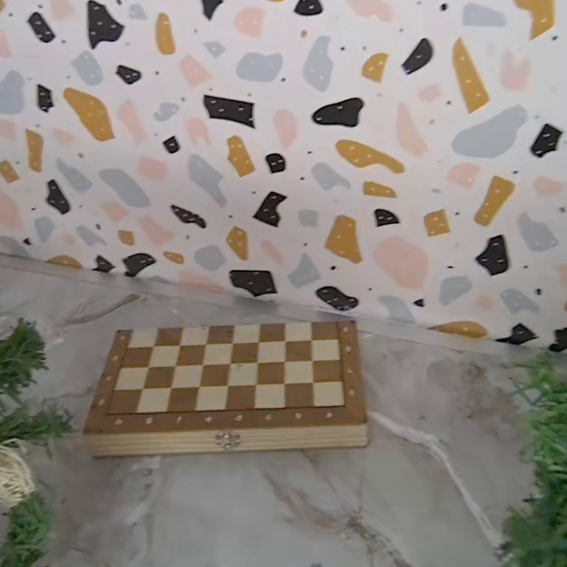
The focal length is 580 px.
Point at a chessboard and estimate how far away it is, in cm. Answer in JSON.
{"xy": [231, 386], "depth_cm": 51.4}
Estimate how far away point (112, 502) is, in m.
0.47
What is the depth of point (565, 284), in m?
0.56
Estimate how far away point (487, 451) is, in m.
0.49
